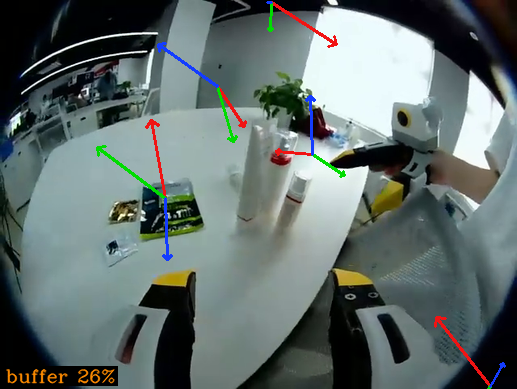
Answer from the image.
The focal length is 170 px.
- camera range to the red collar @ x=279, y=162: 26.4cm
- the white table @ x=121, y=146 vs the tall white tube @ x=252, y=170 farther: the white table
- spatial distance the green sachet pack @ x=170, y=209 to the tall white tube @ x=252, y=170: 18.8cm
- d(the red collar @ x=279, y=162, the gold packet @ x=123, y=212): 31.3cm
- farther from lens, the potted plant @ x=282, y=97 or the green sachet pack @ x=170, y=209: the potted plant
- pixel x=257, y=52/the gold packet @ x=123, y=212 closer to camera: the gold packet @ x=123, y=212
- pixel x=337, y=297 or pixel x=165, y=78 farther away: pixel x=165, y=78
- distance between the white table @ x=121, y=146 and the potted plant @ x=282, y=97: 84.4cm
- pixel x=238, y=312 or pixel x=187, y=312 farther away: pixel x=238, y=312
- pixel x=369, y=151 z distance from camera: 22.4cm
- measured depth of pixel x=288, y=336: 16.6cm
